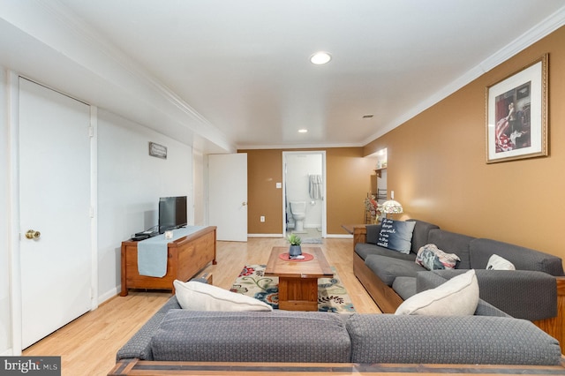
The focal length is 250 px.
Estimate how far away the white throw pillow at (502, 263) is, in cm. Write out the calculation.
Endpoints: (485, 266), (515, 267)
Physical span ≈ 20.8 cm
Apparent span = √((515 − 485)² + (267 − 266)²) = 30 px
Depth = focal length × physical span ÷ apparent span = 250 × 20.8 ÷ 30 = 173.3 cm
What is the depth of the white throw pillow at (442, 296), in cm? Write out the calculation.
Endpoints: (395, 314), (477, 278)
Physical span ≈ 38.1 cm
Apparent span = √((477 − 395)² + (314 − 278)²) = 90 px
Depth = focal length × physical span ÷ apparent span = 250 × 38.1 ÷ 90 = 105.8 cm
